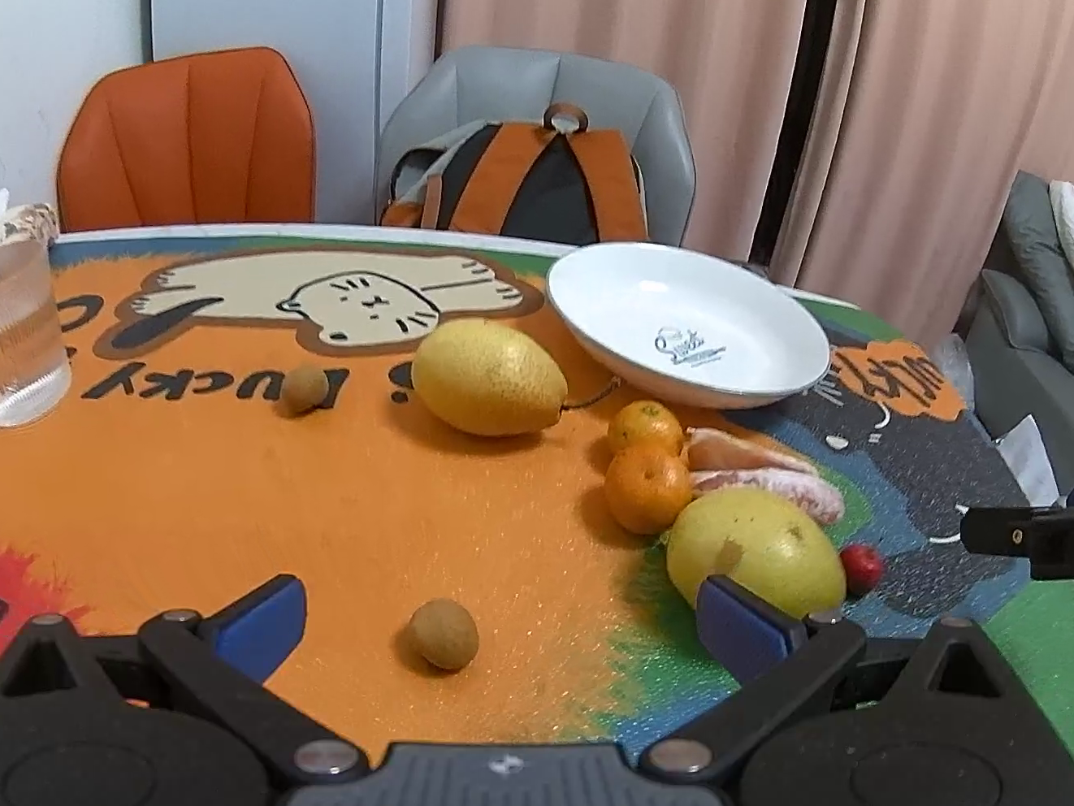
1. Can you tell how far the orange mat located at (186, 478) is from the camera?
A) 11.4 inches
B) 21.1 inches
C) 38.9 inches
A
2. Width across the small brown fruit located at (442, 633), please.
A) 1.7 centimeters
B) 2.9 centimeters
B
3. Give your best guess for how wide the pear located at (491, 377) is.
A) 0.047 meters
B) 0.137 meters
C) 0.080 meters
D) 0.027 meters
C
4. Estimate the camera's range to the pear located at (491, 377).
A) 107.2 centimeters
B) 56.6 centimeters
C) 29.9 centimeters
C
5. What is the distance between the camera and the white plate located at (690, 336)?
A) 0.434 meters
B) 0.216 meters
A
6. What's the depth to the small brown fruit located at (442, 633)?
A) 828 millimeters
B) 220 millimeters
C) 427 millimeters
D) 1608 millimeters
B
